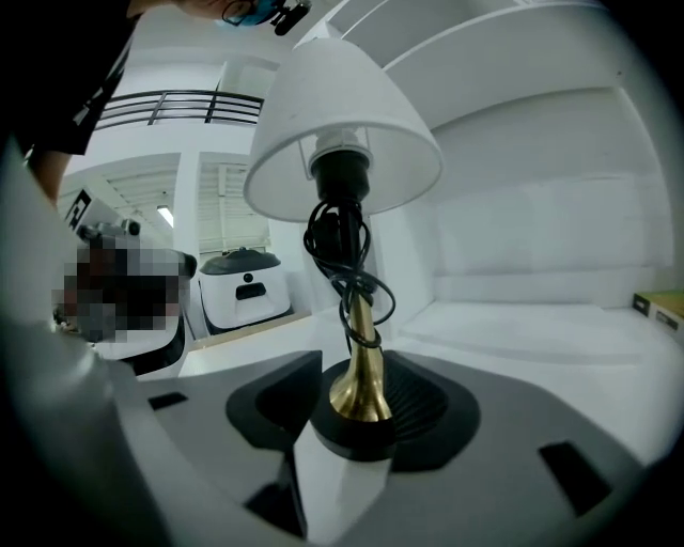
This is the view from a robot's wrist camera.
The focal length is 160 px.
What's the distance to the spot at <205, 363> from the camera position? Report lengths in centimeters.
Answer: 23.9 centimeters
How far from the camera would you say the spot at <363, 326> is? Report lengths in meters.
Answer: 0.116 meters
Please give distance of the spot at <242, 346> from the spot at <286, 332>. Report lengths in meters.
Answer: 0.112 meters
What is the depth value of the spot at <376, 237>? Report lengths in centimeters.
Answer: 26.7 centimeters
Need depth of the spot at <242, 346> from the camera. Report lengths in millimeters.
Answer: 313 millimeters
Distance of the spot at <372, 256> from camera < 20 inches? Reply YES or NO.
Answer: YES
